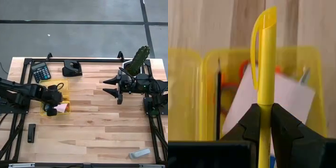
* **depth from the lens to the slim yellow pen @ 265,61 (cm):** 9.5
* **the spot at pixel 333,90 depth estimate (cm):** 19.2
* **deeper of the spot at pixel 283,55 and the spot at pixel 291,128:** spot at pixel 283,55
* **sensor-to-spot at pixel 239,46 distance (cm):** 20.5
